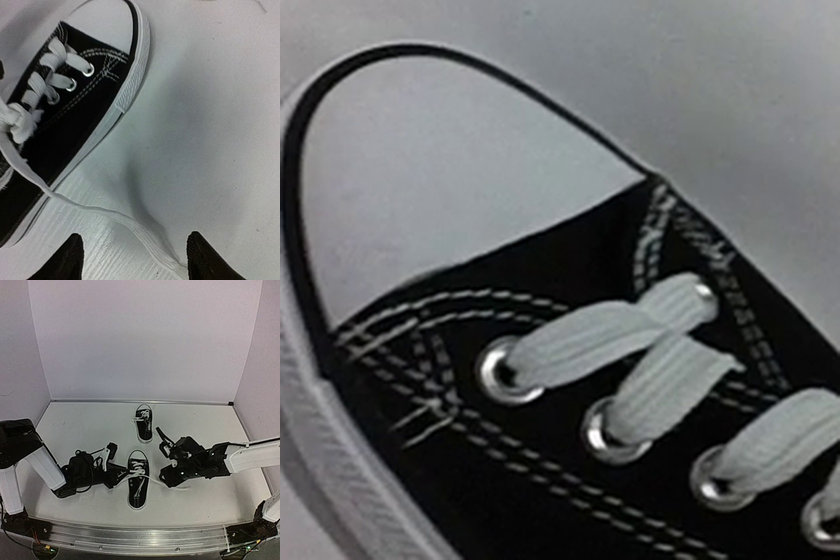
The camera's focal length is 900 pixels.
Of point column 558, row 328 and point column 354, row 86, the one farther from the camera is point column 354, row 86.
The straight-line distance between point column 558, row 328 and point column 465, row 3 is 0.14 metres.
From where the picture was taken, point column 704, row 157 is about 0.23 metres away.
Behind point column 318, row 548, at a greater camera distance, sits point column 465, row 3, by 0.09 metres.
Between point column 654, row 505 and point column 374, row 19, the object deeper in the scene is point column 374, row 19.
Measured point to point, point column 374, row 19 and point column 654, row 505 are 0.15 metres apart.
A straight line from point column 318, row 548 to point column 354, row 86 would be 0.08 metres long.
